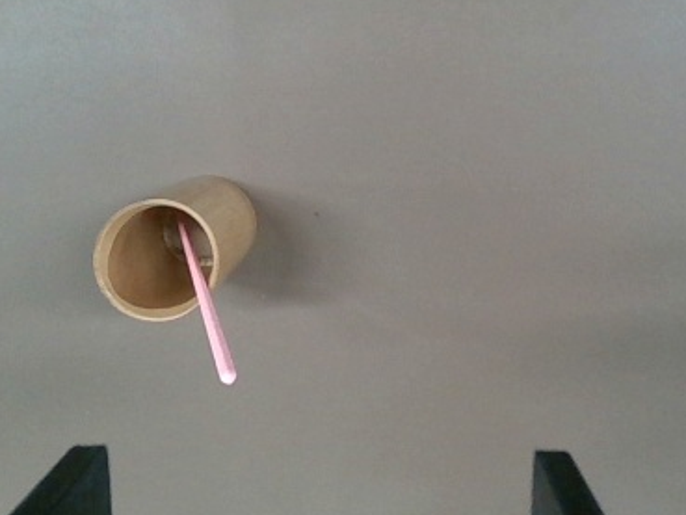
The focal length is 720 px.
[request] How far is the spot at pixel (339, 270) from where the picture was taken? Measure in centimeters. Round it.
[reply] Approximately 58 centimeters.
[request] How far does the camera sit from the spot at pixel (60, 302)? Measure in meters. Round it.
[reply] Approximately 0.61 meters.
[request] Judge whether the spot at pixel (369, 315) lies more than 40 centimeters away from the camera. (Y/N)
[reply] Y.
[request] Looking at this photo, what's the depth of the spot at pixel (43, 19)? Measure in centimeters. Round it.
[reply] Approximately 55 centimeters.
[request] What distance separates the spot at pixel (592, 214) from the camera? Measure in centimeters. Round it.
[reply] Approximately 56 centimeters.
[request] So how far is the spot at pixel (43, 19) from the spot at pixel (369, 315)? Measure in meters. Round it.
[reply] Approximately 0.35 meters.
